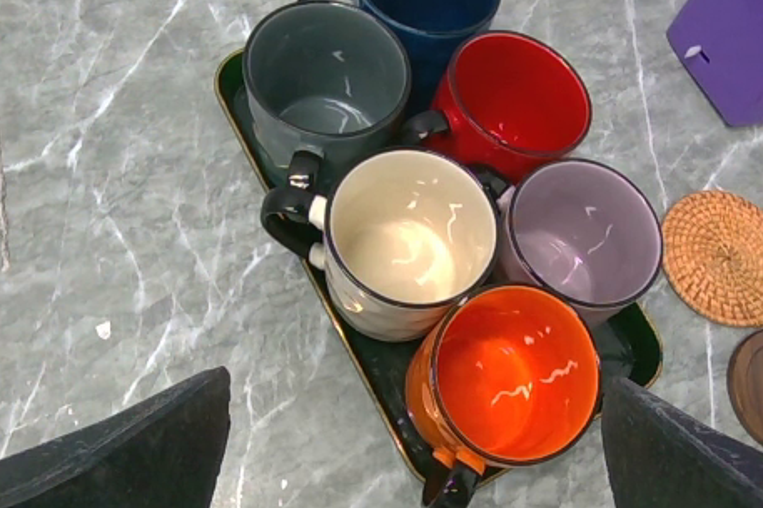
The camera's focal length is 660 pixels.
### Along the tool's pointing axis, how far past the tip is the orange cup at pixel (503,375)? Measure in centimetres.
14.0 cm

### How far forward is the black tray at pixel (630,345), measured from the fingertips along where the gripper points? Measure in centimetres.
17.7 cm

### For the next grasp on the orange cup at pixel (503,375), shift left or shift right?
right

### Operator question: is the black tray at pixel (630,345) on the right of the gripper? (yes/no)
yes

